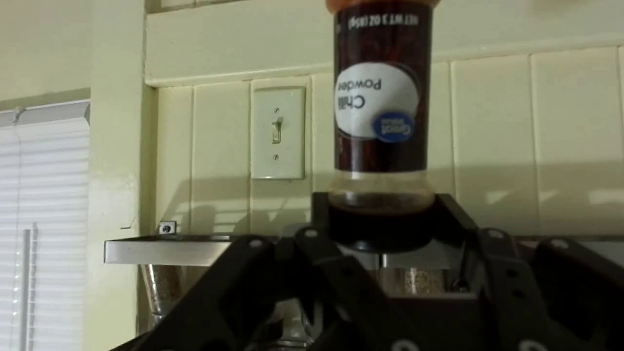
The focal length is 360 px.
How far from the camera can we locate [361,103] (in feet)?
0.47

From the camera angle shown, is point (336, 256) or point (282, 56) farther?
point (282, 56)

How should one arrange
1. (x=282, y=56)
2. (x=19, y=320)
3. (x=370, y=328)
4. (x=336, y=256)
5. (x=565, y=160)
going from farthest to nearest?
1. (x=19, y=320)
2. (x=282, y=56)
3. (x=565, y=160)
4. (x=336, y=256)
5. (x=370, y=328)

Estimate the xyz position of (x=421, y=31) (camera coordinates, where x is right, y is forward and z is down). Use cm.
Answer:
(4.3, 14.1, -5.8)

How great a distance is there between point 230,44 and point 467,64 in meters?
0.29

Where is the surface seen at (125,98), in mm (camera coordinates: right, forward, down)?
(-261, 494, -108)

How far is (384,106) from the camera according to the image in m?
0.14

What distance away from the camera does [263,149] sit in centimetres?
45.4

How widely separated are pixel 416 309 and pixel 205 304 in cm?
5.3

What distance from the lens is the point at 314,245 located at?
116mm

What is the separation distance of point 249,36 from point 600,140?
40.8 cm

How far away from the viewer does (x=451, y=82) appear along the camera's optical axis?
40.8 centimetres

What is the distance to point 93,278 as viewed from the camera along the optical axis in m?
0.49

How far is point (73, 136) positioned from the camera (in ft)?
2.07

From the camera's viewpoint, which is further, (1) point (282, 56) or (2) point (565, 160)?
(1) point (282, 56)

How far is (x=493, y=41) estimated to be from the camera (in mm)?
382

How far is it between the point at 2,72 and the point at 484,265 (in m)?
0.97

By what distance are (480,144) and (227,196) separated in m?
0.31

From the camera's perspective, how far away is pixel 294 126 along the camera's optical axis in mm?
445

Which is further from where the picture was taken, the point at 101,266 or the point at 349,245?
the point at 101,266

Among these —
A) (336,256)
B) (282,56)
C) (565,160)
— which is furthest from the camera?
(282,56)

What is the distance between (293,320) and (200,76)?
330mm

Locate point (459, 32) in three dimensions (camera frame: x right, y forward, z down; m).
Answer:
(0.159, 0.392, -0.158)
